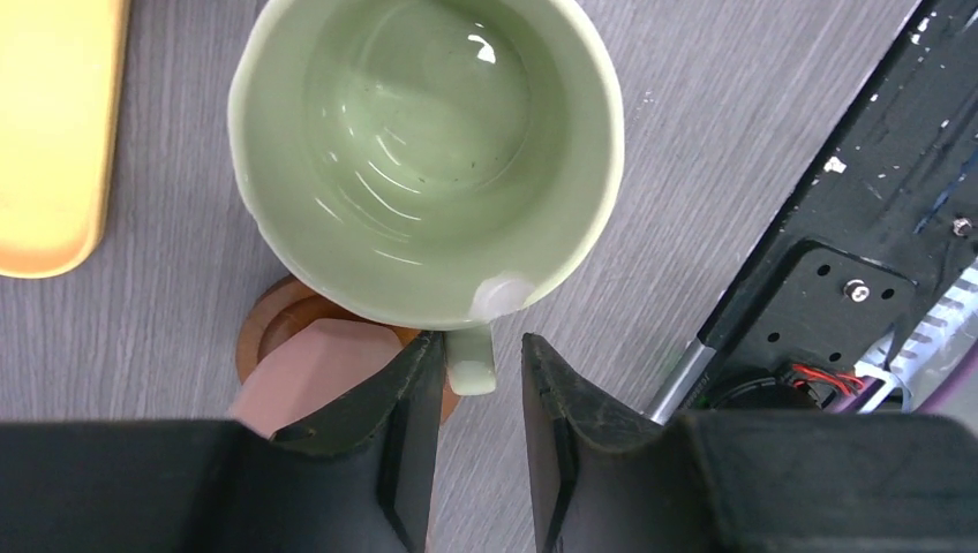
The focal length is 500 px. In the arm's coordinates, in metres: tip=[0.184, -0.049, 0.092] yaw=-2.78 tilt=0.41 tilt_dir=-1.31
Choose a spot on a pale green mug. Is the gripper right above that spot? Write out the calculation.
Pale green mug: at (426, 120)
Going straight down, the gripper lands at: (480, 339)
Offset right in the picture ≈ -0.017 m
Offset up in the picture ≈ 0.054 m
Picture right, in the arm's axes = (cos(yaw), sin(yaw)) = (cos(-2.78), sin(-2.78)) = (-0.935, -0.354)
Picture up, in the arm's axes = (-sin(yaw), cos(yaw)) = (0.354, -0.935)
Move = offset right × picture right + offset up × picture up = -0.017 × (-0.935, -0.354) + 0.054 × (0.354, -0.935) = (0.035, -0.044) m
Target = tip + move = (0.184, -0.049) + (0.035, -0.044) = (0.219, -0.093) m
Distance to move = √(0.035² + (-0.044)²) = 0.056 m
Lined up (within 0.02 m)? 0.056 ≥ 0.02, so no
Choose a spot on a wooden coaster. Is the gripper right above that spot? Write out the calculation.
Wooden coaster: at (290, 305)
Going straight down, the gripper lands at: (480, 339)
Offset right in the picture ≈ -0.084 m
Offset up in the picture ≈ -0.028 m (as if seen from straight overhead; perspective puts the point's pixel above the landing spot)
Picture right, in the arm's axes = (cos(yaw), sin(yaw)) = (cos(-2.78), sin(-2.78)) = (-0.935, -0.354)
Picture up, in the arm's axes = (-sin(yaw), cos(yaw)) = (0.354, -0.935)
Move = offset right × picture right + offset up × picture up = -0.084 × (-0.935, -0.354) + (-0.028) × (0.354, -0.935) = (0.069, 0.056) m
Target = tip + move = (0.184, -0.049) + (0.069, 0.056) = (0.253, 0.007) m
Distance to move = √(0.069² + 0.056²) = 0.089 m
Lined up (within 0.02 m)? 0.089 ≥ 0.02, so no
